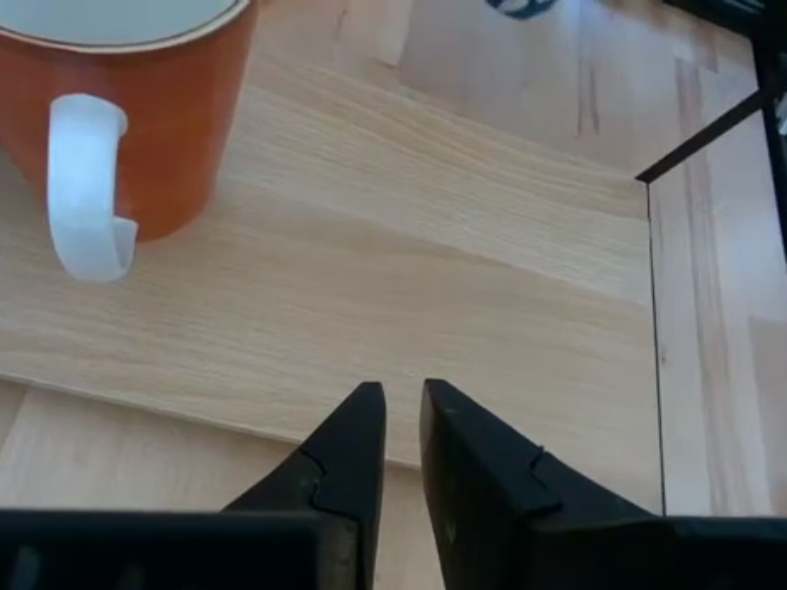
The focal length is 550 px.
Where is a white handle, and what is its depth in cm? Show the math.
Position in the image: (85, 187)
Endpoints: (93, 96), (93, 281)
Span in pixels = 281 - 96 = 185 px
Actual span ≈ 4.9 cm
Depth = focal length × actual span / span in pixels = 550 × 4.9 / 185 = 14.6 cm
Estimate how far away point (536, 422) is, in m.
0.261
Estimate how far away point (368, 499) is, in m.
0.063
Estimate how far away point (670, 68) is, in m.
0.468
